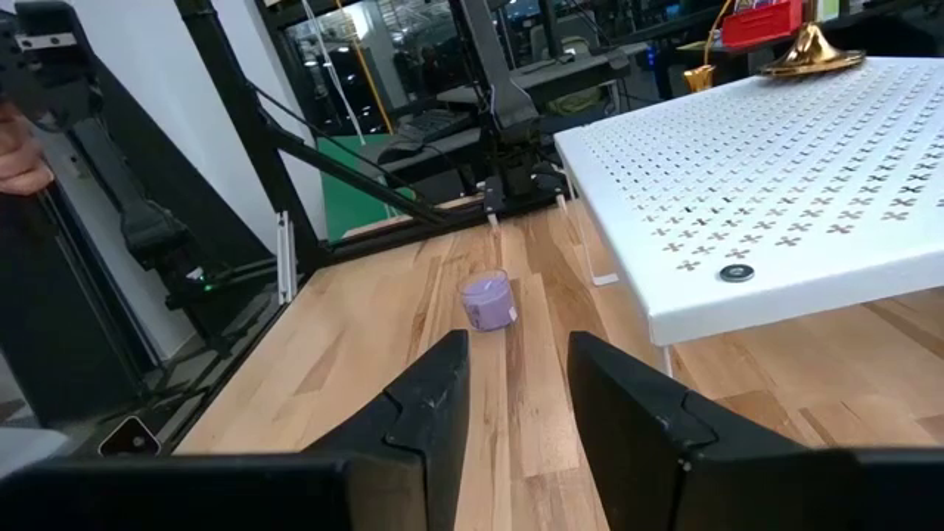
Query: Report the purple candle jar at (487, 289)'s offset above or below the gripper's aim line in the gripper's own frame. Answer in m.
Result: 0.126m down
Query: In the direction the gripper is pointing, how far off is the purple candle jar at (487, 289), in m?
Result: 0.326m
